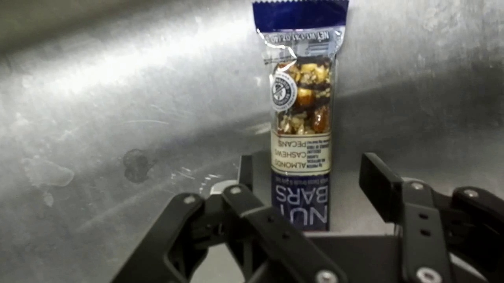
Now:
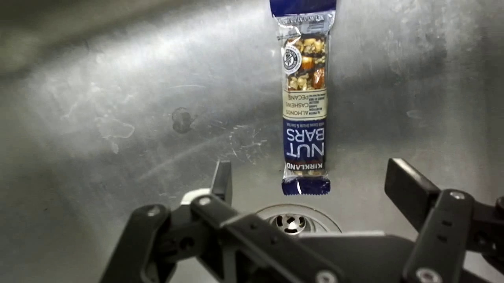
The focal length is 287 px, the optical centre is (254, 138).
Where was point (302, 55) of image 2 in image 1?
[298, 86]
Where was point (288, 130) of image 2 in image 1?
[278, 187]
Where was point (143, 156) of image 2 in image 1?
[85, 211]
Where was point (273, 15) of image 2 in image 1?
[258, 30]
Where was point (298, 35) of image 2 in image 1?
[293, 59]
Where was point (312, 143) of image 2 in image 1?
[311, 206]
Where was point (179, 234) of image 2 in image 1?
on the gripper
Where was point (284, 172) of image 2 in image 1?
hidden
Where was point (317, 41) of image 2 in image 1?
[319, 68]
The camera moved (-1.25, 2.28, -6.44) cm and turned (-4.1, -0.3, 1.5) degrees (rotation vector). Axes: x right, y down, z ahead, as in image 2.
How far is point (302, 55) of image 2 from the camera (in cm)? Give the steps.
Same point in image 1: (298, 86)
Lens distortion: small
Corrected for the turn = (298, 86) rotated by (4.1, 0.3, -1.5) degrees = (299, 63)
Disparity in y = 63 - 55 = 8 px, too small to triangulate
Depth ≈ 21.4 cm
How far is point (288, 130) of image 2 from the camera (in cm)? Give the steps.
Same point in image 1: (278, 187)
Lens distortion: small
Corrected for the turn = (278, 187) rotated by (4.1, 0.3, -1.5) degrees = (280, 165)
Disparity in y = 165 - 130 = 35 px
Pixels from centre = 165 - 138 = 27 px
Depth = (focal length × move down - pixels from centre × move ahead) / disparity = (287 × 2.28 - 27 × (-6.44)) / 35 = (654.36 - (-173.88)) / 35 = 828.24 / 35 = 23.7 cm
